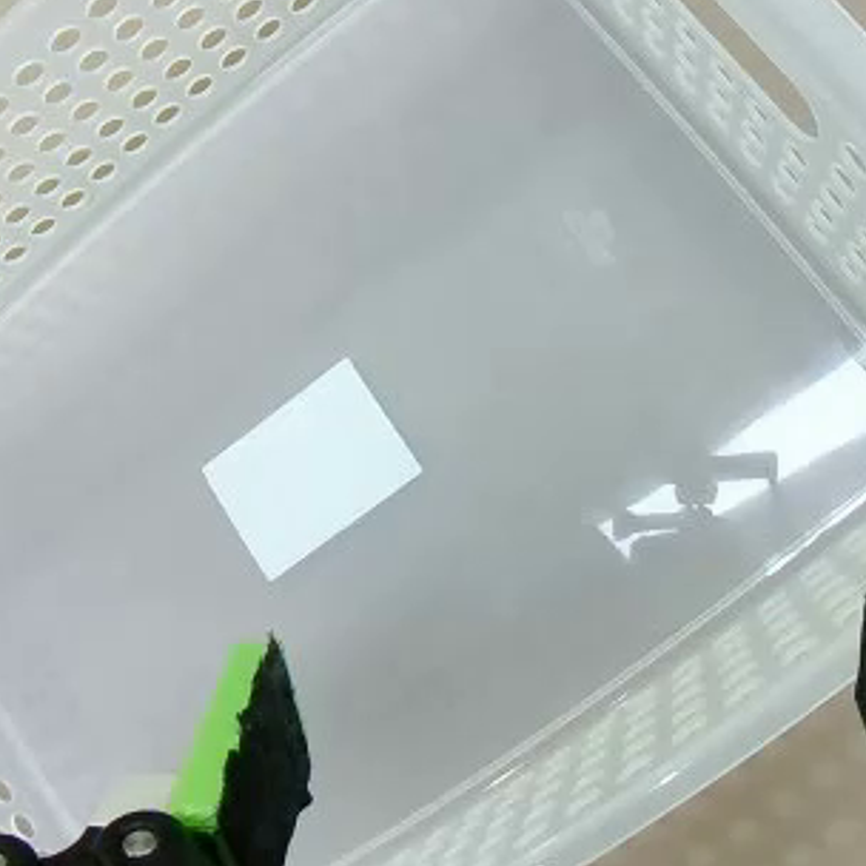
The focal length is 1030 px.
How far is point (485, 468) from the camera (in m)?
0.25
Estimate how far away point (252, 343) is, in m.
0.26
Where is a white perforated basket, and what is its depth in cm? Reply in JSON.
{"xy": [135, 47], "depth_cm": 23.2}
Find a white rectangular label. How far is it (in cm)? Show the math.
Location: (311, 468)
Edge pixels: (271, 416), (349, 525)
Size in pixels = √((349 − 271)² + (525 − 416)²) = 134 px
Physical size ≈ 3.4 cm
Distance = focal length × physical size ÷ size in pixels = 1030 × 3.4 ÷ 134 = 26.1 cm
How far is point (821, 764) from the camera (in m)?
0.22
